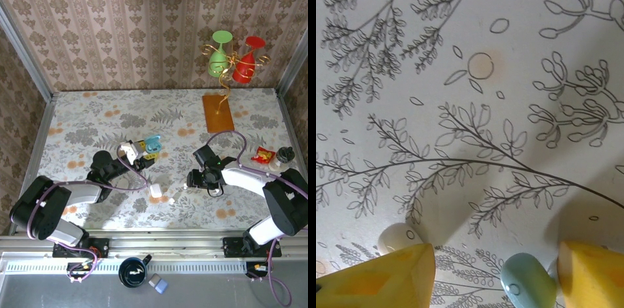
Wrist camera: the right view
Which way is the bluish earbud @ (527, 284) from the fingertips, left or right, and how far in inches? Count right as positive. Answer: 0.4
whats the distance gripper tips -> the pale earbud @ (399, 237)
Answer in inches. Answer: 1.6
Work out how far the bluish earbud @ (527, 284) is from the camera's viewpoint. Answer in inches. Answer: 3.3
